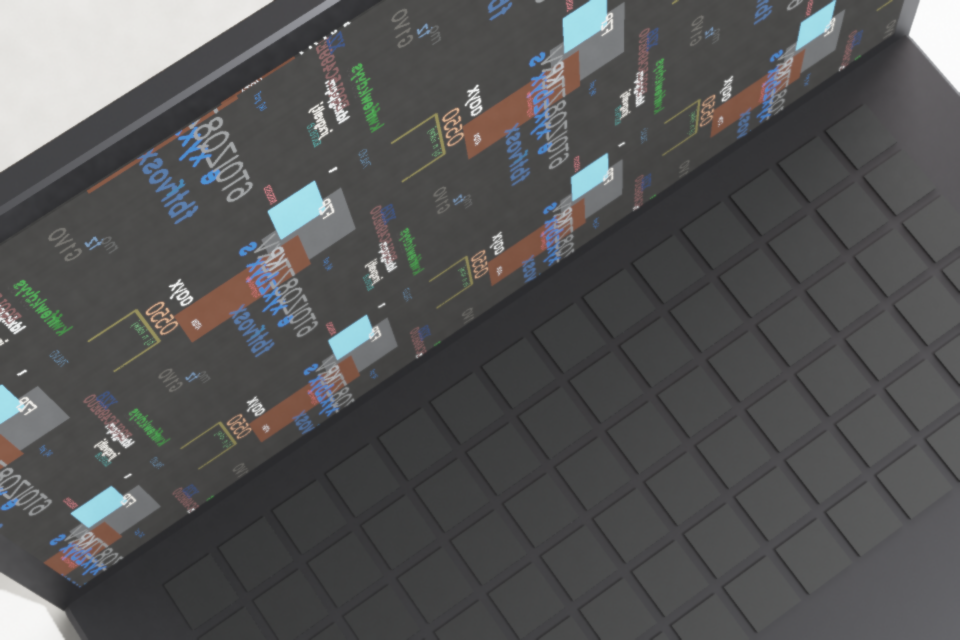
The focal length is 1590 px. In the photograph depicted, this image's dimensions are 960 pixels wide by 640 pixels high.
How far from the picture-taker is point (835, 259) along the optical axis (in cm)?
49.2

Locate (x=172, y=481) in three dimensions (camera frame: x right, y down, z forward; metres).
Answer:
(-0.085, 0.045, 0.439)

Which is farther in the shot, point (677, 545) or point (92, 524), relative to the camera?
point (677, 545)

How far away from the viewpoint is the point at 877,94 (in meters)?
0.51

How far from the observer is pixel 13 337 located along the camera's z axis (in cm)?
33.0

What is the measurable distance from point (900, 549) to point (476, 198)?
167mm

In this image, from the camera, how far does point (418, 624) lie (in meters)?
0.46

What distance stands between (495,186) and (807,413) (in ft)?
0.42

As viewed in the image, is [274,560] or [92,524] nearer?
[92,524]

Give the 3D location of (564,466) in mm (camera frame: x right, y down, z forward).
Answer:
(25, 44, 474)

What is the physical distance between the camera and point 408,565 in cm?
46.7

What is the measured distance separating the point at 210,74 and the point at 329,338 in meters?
0.14

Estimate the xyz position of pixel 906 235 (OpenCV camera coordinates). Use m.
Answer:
(0.132, -0.026, 0.494)

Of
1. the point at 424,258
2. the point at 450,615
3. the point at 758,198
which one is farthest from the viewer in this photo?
the point at 758,198

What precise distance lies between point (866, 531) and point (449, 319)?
0.14 meters

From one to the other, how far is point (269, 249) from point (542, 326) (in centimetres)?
13.8

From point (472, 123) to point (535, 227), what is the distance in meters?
0.08

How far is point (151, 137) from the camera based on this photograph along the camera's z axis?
30.4cm

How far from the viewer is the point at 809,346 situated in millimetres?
483

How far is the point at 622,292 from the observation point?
1.605 feet

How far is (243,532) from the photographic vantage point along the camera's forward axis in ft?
1.54

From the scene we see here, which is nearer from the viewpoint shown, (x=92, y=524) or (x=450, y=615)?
(x=92, y=524)

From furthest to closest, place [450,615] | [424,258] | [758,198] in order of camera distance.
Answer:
1. [758,198]
2. [450,615]
3. [424,258]
